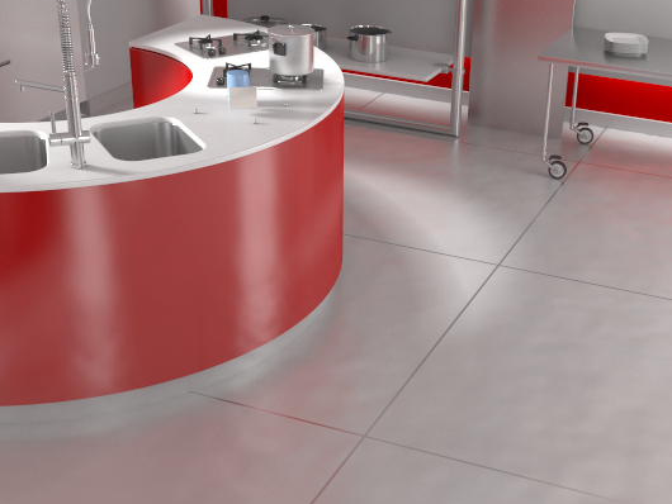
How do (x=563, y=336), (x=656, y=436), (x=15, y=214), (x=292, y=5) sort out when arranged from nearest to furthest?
(x=15, y=214), (x=656, y=436), (x=563, y=336), (x=292, y=5)

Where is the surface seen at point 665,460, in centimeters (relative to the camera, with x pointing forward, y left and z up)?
(371, -111, -71)

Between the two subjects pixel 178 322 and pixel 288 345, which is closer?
pixel 178 322

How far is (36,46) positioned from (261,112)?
263 centimetres

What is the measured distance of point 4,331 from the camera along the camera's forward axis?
3.75 m

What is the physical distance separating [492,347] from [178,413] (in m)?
1.25

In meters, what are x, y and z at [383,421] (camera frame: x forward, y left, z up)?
(3.94, -0.17, -0.59)

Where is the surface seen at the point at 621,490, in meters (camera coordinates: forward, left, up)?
(3.56, -0.92, -0.77)

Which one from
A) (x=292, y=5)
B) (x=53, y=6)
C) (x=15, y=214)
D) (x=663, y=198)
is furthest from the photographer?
(x=292, y=5)

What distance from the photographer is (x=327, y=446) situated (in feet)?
12.5

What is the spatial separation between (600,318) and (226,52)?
1976 millimetres

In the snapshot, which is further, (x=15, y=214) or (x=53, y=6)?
(x=53, y=6)

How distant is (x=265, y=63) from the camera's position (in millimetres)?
4828

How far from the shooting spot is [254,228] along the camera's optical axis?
13.2 ft

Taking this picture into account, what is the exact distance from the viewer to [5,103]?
6269 mm

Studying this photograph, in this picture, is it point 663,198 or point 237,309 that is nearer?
point 237,309

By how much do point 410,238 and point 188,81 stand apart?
50.0 inches

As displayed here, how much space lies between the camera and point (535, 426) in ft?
12.8

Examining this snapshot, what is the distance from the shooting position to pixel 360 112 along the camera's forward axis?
22.6 feet

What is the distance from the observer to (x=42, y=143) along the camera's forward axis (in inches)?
158

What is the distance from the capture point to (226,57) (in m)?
4.90

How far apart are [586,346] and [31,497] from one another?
2.14m

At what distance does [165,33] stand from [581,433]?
8.83 feet
